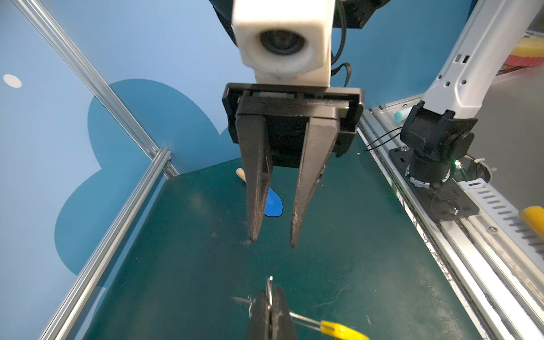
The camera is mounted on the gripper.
Q1. What's the z-distance of pixel (224, 214) from the camera? [cm] Round it. Just the number.
A1. 52

Q2. Find the distance between pixel (69, 96) and the camera. [cm] Round it. Just the number.
A2. 48

Q3. Is pixel (115, 289) nearer to the point the photo was taken from than pixel (329, 27)?
A3. No

Q4. I want to know how far pixel (304, 17) is from the camera. [cm] Round it. Just the number.
A4. 7

Q5. how far away is pixel (226, 328) from the camera in this shot
[cm] Round it. Just the number.
A5. 34

Q6. Say the depth of pixel (221, 143). [cm] Round it. Just the number.
A6. 67

